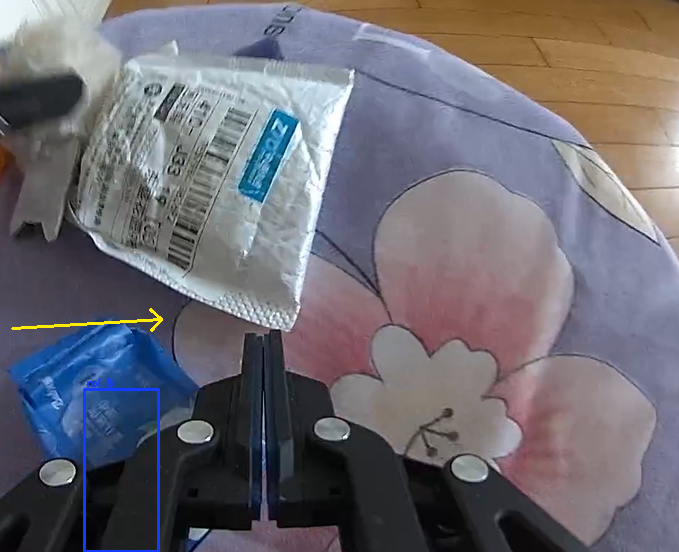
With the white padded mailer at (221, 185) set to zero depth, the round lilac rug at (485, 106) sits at 37 millimetres.
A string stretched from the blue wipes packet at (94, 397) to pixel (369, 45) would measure 175 millimetres.
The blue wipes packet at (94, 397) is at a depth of 109 millimetres.
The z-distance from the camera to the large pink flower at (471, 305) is 137 millimetres.
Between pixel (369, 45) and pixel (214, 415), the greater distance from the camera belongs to pixel (369, 45).
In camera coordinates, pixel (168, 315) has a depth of 139 millimetres.
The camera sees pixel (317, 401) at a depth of 91 millimetres.
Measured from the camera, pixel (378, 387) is 131 millimetres away.
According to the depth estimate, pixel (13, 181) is 158 millimetres from the camera.
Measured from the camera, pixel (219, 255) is 125 millimetres away.
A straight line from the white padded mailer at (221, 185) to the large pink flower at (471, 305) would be 87 millimetres long.
